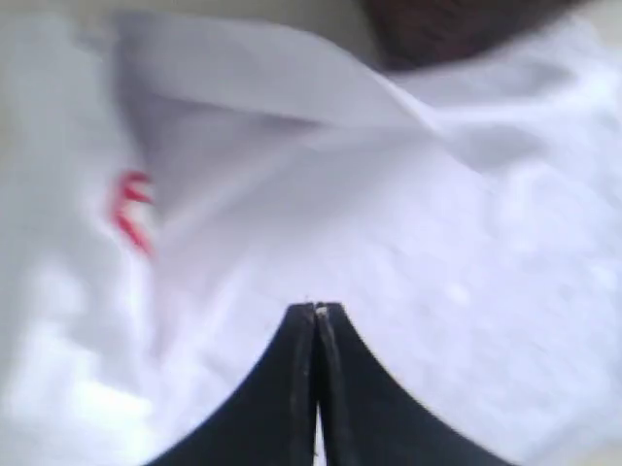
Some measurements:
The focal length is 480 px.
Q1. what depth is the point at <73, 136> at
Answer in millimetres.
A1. 346 millimetres

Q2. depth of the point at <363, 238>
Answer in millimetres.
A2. 310 millimetres

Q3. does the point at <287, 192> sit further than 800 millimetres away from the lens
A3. nope

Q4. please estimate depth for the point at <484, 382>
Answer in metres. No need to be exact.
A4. 0.30 metres

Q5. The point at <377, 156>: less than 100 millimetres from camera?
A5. nope

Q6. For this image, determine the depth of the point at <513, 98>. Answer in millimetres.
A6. 305 millimetres

